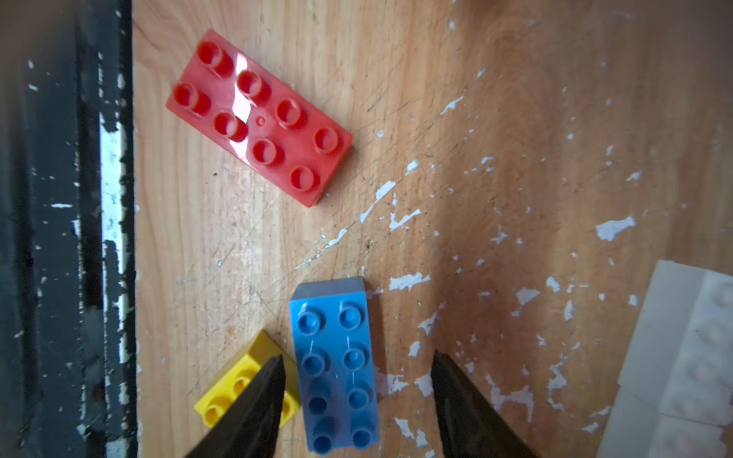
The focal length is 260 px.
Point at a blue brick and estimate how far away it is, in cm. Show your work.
Location: (336, 368)
Opposite edges: (297, 370), (373, 362)
Span in pixels = sqrt((373 - 297)^2 + (370 - 362)^2) = 76 px
Real span: about 3.1 cm
Depth = focal length * real span / span in pixels = 260 * 3.1 / 76 = 10.6 cm
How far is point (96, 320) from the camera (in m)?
0.125
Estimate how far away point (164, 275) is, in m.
0.124
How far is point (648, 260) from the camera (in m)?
0.134
